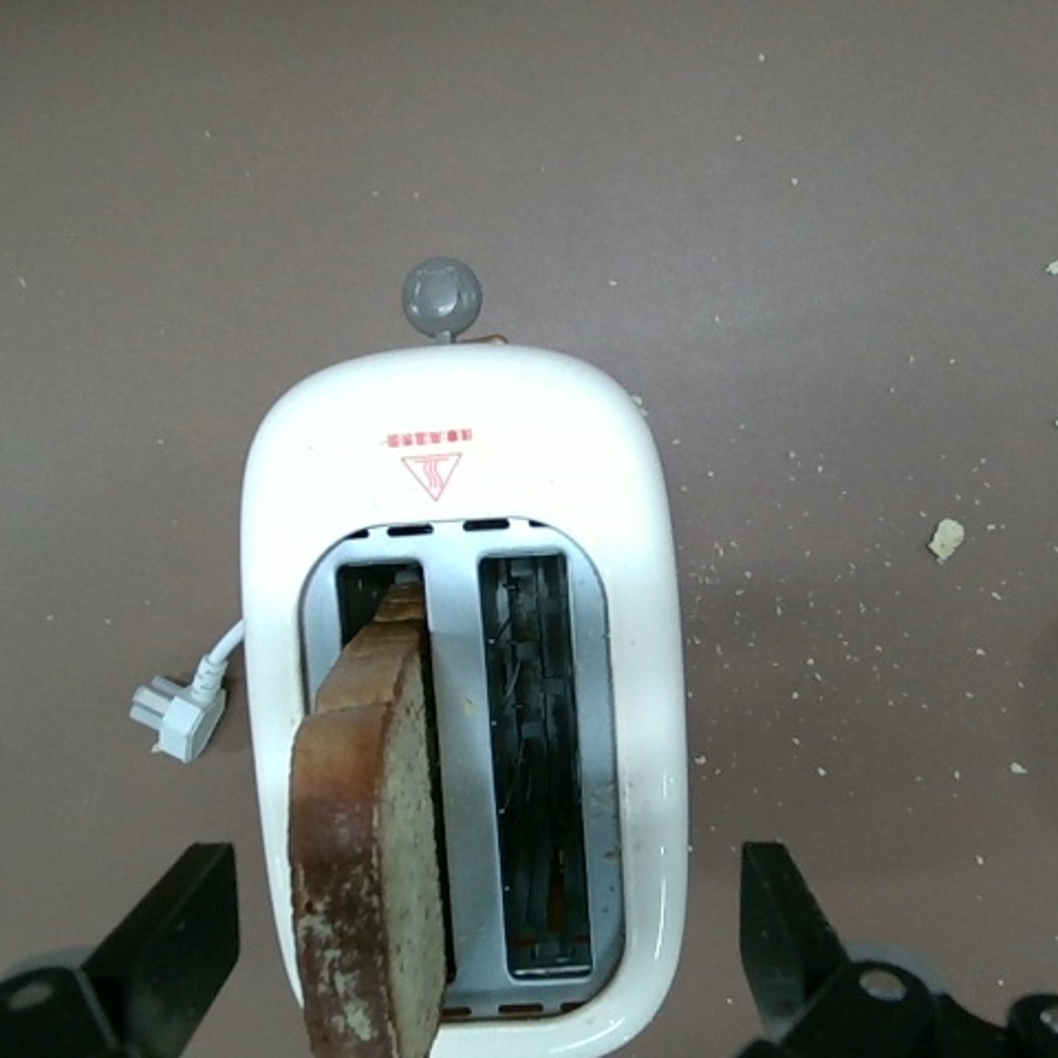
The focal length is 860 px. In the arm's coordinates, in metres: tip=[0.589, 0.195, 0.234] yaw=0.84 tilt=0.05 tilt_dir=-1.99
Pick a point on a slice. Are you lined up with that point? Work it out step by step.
Slice: at (364, 849)
Where the gripper would land: (527, 706)
Gap right in the image ≈ -0.028 m
Gap up in the image ≈ -0.003 m
Image right, in the arm's axes = (cos(yaw), sin(yaw)) = (cos(0.84), sin(0.84)) = (0.667, 0.745)
Image up, in the arm's axes = (-sin(yaw), cos(yaw)) = (-0.745, 0.667)
Move = gap right × image right + gap up × image up = -0.028 × (0.667, 0.745) + (-0.003) × (-0.745, 0.667) = (-0.016, -0.023) m
Goal = tip + move = (0.589, 0.195) + (-0.016, -0.023) = (0.573, 0.172) m
Distance to move = √((-0.016)² + (-0.023)²) = 0.028 m
Lined up (within 0.02 m)? 0.028 ≥ 0.02, so no
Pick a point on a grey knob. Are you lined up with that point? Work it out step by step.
Grey knob: at (441, 296)
Where the gripper would land: (527, 706)
Gap right in the image ≈ -0.023 m
Gap up in the image ≈ 0.124 m
Image right, in the arm's axes = (cos(yaw), sin(yaw)) = (cos(0.84), sin(0.84)) = (0.667, 0.745)
Image up, in the arm's axes = (-sin(yaw), cos(yaw)) = (-0.745, 0.667)
Move = gap right × image right + gap up × image up = -0.023 × (0.667, 0.745) + 0.124 × (-0.745, 0.667) = (-0.108, 0.066) m
Goal = tip + move = (0.589, 0.195) + (-0.108, 0.066) = (0.481, 0.261) m
Distance to move = √((-0.108)² + 0.066²) = 0.127 m
Lined up (within 0.02 m)? 0.127 ≥ 0.02, so no
